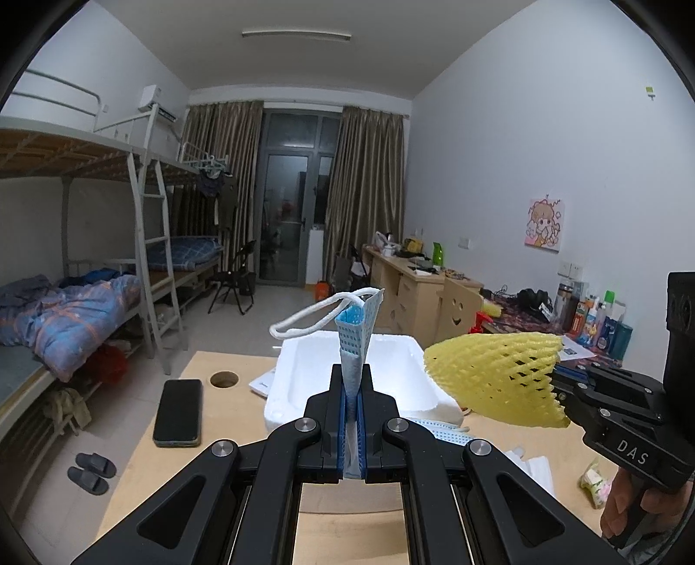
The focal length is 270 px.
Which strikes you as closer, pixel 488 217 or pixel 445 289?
pixel 445 289

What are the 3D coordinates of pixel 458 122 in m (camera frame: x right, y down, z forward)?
(1.087, -1.799, 2.077)

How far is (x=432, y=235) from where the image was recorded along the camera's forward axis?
2.757 m

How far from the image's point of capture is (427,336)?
1852 mm

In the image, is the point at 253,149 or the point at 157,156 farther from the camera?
the point at 253,149

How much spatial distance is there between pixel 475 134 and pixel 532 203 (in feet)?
3.274

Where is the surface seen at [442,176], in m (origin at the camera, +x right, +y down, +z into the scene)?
(0.981, -1.326, 2.472)

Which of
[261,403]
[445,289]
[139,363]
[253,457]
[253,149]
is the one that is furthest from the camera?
[253,149]

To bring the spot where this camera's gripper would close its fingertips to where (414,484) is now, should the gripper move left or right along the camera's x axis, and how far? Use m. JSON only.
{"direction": "right", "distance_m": 0.017}

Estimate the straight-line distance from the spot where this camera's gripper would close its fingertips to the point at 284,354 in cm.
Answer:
17.6

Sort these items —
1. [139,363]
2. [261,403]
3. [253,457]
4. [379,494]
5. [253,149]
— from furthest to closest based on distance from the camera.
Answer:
[253,149] > [139,363] > [261,403] > [379,494] > [253,457]

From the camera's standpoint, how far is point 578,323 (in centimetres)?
91.0

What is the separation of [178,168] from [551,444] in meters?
2.837

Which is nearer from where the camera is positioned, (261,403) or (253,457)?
(253,457)

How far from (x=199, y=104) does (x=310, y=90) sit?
1703mm

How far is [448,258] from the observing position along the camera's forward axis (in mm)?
2409

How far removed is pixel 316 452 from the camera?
0.071 m

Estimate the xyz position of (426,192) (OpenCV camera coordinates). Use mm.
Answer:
(911, -1300, 2897)

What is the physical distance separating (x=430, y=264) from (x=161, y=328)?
2.240m

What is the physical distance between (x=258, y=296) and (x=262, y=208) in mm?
1274

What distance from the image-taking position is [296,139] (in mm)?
3292

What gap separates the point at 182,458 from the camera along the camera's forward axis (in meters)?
0.270

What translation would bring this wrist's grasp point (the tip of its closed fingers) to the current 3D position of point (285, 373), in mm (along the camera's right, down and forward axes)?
(-63, 35, 123)

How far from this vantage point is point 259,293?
345.1 cm

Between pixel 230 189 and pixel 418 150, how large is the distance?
2492 mm

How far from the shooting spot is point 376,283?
9.123 ft

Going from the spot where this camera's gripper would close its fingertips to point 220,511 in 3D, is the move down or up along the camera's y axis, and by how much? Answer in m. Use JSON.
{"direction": "down", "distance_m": 0.017}
